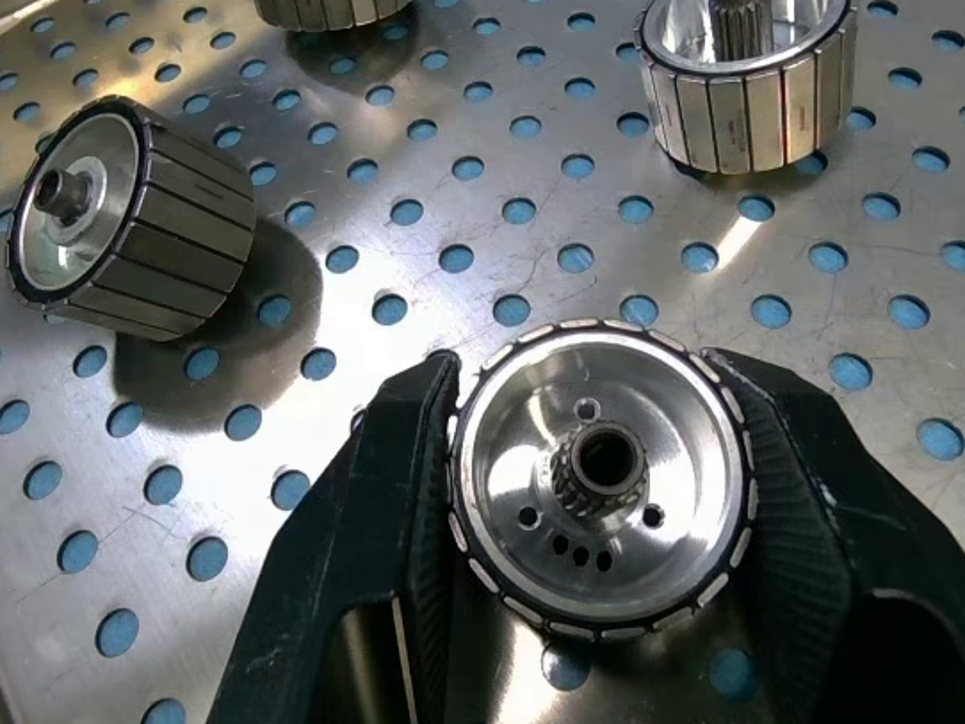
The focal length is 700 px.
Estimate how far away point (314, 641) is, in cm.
5.7
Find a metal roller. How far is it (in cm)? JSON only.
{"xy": [136, 221], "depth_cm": 10.3}
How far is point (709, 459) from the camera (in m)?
0.084
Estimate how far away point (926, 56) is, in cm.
13.6
